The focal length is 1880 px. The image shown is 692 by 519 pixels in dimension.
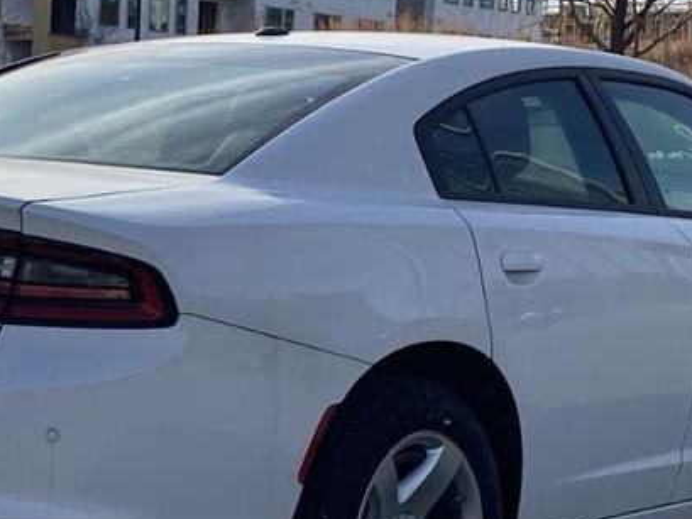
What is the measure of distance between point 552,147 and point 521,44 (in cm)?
33

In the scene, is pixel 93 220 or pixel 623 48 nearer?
pixel 93 220

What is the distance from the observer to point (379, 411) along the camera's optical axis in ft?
13.8

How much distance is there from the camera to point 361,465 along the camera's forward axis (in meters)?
4.13

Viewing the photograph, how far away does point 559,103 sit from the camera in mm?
5210

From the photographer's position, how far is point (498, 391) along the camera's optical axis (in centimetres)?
458

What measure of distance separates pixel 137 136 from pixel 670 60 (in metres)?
27.3

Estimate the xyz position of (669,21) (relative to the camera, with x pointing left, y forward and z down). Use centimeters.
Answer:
(-311, 1809, -230)

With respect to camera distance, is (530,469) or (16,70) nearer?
(530,469)

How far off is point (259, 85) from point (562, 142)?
2.85 ft

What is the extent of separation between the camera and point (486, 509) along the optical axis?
178 inches

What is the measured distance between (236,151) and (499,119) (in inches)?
33.7

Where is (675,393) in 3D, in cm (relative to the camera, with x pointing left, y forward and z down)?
(-89, 514, 36)

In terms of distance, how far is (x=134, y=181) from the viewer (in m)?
4.23

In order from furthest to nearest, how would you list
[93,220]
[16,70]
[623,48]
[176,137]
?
1. [623,48]
2. [16,70]
3. [176,137]
4. [93,220]

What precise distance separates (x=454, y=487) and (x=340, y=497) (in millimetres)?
466

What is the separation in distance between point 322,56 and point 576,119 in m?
0.74

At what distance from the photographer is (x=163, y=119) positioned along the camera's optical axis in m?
4.75

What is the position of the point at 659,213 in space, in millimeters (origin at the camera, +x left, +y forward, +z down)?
(-877, 5290, -129)

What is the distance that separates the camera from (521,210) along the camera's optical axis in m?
4.79

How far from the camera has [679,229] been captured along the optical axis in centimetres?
529

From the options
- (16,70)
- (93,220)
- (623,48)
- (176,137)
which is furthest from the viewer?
(623,48)
